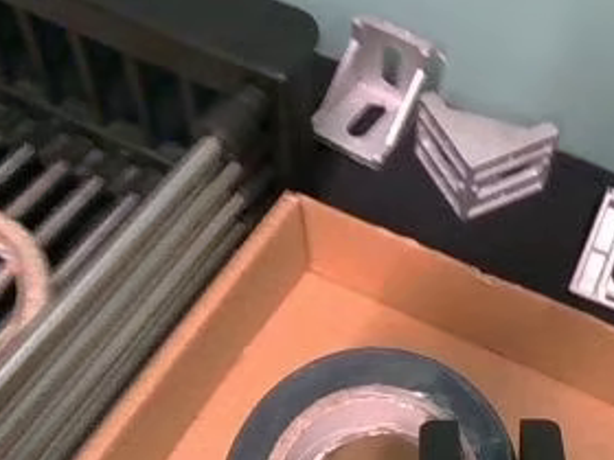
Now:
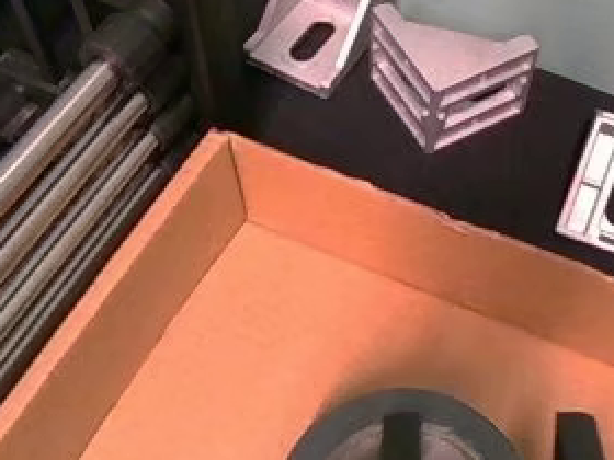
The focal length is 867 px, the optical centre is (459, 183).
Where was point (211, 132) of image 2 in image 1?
[285, 194]
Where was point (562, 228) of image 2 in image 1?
[574, 287]
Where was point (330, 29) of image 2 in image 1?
[381, 111]
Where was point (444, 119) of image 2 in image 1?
[476, 191]
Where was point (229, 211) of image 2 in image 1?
[295, 260]
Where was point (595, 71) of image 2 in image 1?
[608, 155]
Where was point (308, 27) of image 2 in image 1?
[362, 108]
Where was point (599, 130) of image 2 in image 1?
[608, 205]
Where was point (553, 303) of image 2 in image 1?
[564, 348]
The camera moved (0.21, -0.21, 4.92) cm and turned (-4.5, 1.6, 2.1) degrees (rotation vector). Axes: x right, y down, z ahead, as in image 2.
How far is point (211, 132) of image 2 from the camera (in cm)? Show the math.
Match in image 1: (285, 194)
Lens distortion: small
With the camera's turn undone = (285, 194) rotated by (4.5, -1.6, -2.1) degrees = (259, 133)
Disparity in x = 259 − 211 = 48 px
Pixels from centre = 259 − 459 = -200 px
Depth = (focal length × move right − pixels from centre × move ahead) / disparity = (867 × 0.21 − (-200) × 4.92) / 48 = (182.07 − (-984)) / 48 = 1166.07 / 48 = 24.3 cm
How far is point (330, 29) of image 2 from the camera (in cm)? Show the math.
Match in image 1: (381, 111)
Lens distortion: small
With the camera's turn undone = (381, 111) rotated by (4.5, -1.6, -2.1) degrees = (352, 45)
Disparity in x = 352 − 330 = 22 px
Pixels from centre = 352 − 459 = -107 px
Depth = (focal length × move right − pixels from centre × move ahead) / disparity = (867 × 0.21 − (-107) × 4.92) / 22 = (182.07 − (-526.44)) / 22 = 708.51 / 22 = 32.2 cm
